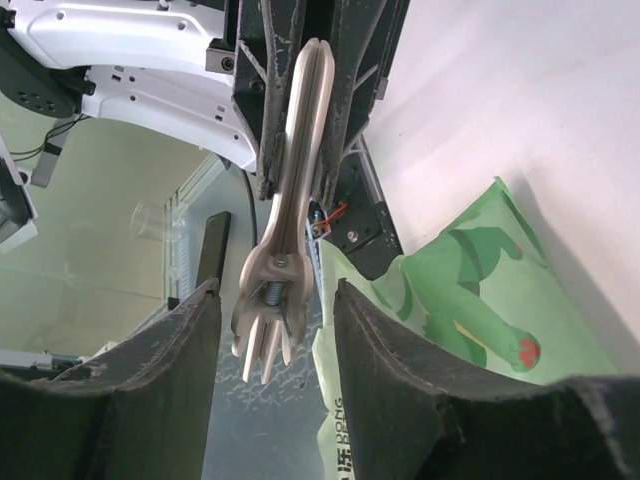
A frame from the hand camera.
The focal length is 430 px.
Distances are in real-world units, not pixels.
distance between the spot at column 27, row 259 and the spot at column 97, row 168 - 425 mm
depth at the spot at column 80, row 281 - 1570 mm
clip pixel - column 279, row 271
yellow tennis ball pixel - not visible
straight-line distance the spot at column 469, row 186 to the light green printed bag near column 466, row 290 - 138 mm
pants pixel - not in this picture
